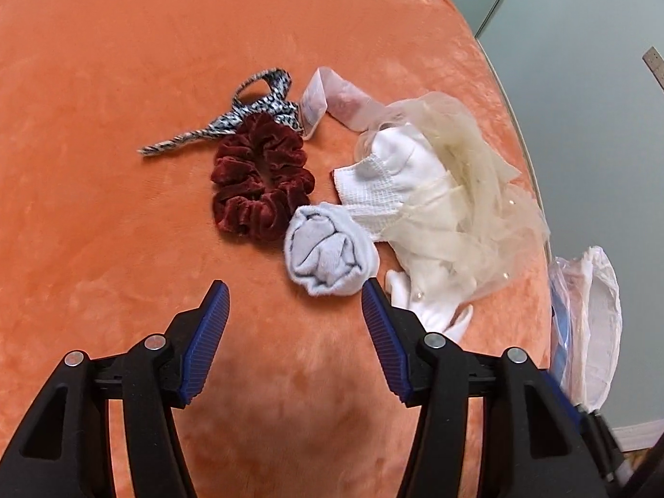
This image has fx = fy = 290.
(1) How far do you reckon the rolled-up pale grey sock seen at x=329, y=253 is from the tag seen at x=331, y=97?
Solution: 14.4 cm
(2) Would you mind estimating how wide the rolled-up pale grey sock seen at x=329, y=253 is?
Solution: 5.2 cm
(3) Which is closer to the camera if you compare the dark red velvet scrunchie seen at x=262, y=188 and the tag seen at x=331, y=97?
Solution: the dark red velvet scrunchie
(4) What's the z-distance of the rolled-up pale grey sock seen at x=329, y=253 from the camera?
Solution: 15.2 cm
